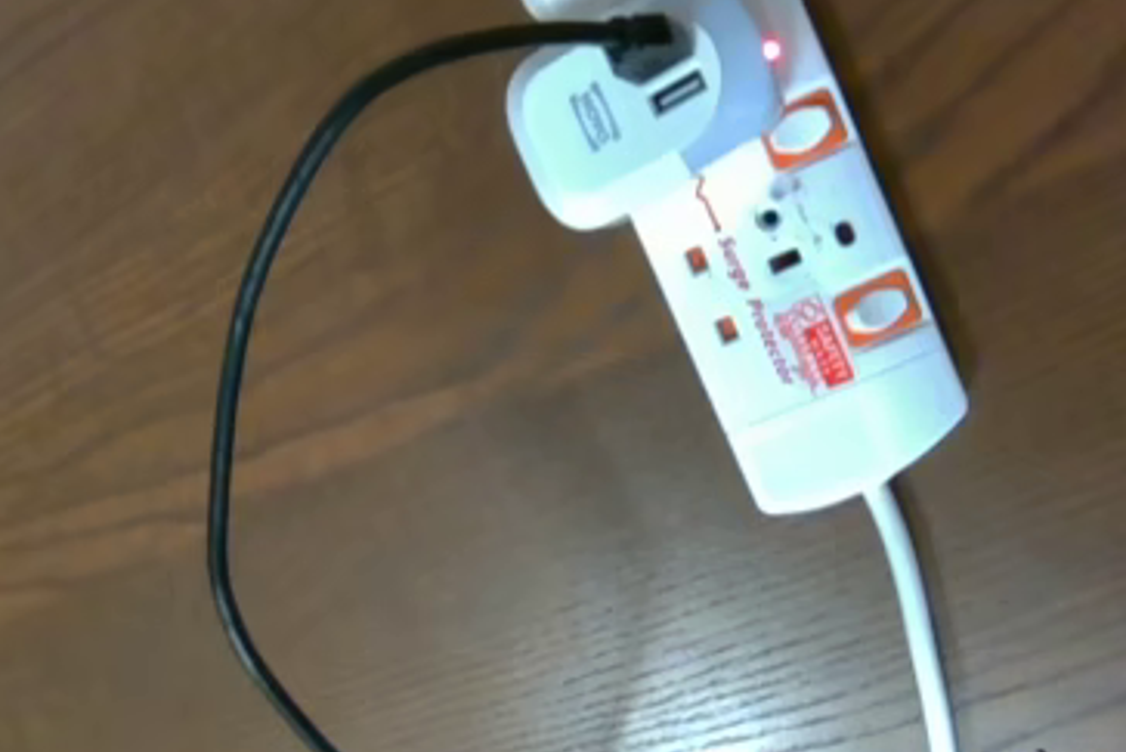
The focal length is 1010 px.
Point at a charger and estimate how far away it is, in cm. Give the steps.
Position in the image: (632, 112)
Endpoints: (526, 165), (760, 38)
Apparent size = sqrt((760 - 526)^2 + (165 - 38)^2) = 266 px
Actual size ≈ 6.6 cm
Depth = focal length * actual size / apparent size = 1010 * 6.6 / 266 = 25.1 cm
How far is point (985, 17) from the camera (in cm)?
27.4
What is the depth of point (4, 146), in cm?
40.7
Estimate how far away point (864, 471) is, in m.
0.290
